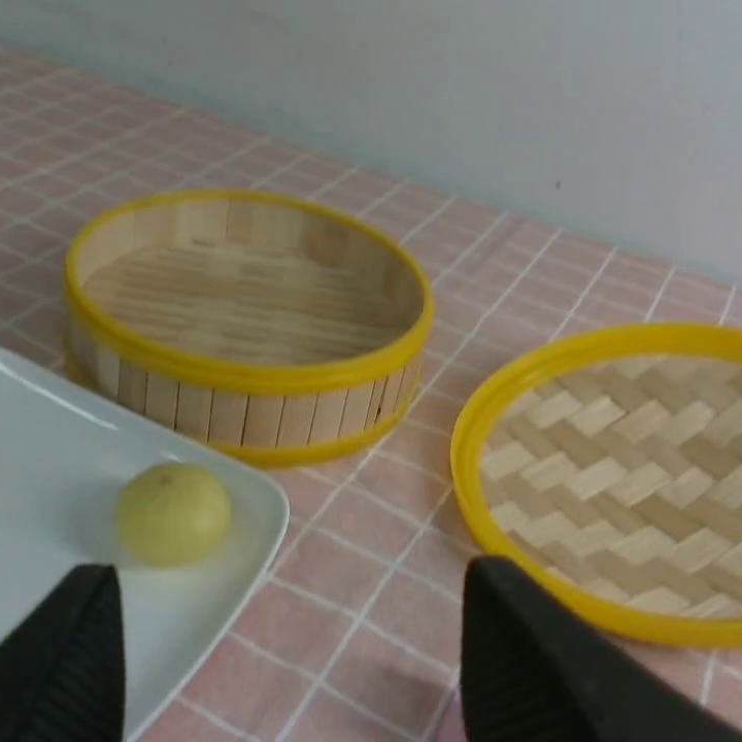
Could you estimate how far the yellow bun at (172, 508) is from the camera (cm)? Around 42 centimeters
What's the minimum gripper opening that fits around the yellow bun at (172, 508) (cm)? Around 5 centimeters
